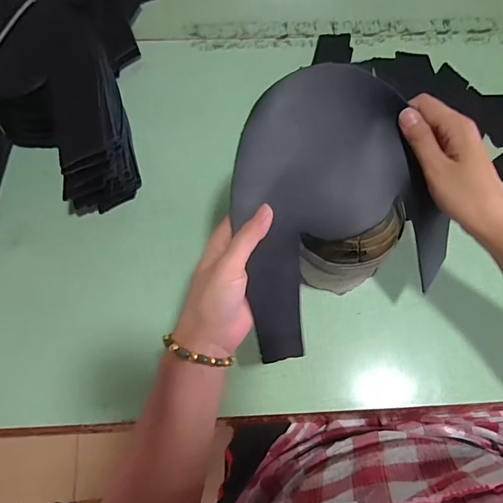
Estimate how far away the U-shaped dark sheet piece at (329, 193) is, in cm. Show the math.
Endpoints: (302, 67), (302, 356)
Physical size ≈ 26.1 cm
Apparent size = 356 − 67 = 289 px
Focal length ≈ 420 px
Distance = focal length × physical size / apparent size = 420 × 26.1 / 289 = 37.9 cm
